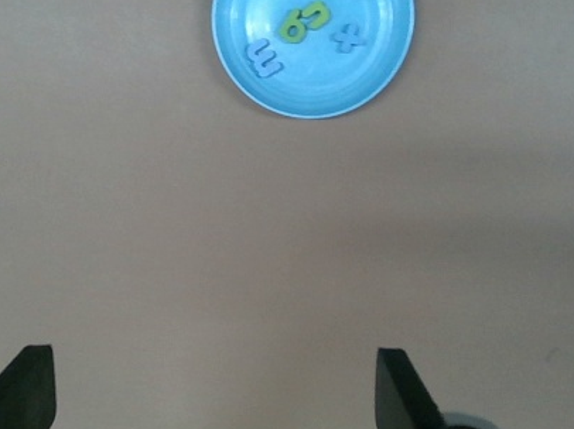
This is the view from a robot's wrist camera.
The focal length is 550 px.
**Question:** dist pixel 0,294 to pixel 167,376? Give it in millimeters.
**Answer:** ~219 mm

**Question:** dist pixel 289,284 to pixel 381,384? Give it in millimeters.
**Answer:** ~483 mm

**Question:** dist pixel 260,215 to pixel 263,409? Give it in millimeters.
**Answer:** ~238 mm

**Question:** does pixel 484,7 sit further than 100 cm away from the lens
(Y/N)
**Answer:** N

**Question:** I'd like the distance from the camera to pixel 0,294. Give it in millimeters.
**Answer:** ~628 mm

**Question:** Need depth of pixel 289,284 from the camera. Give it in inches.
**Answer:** ~24.8 in

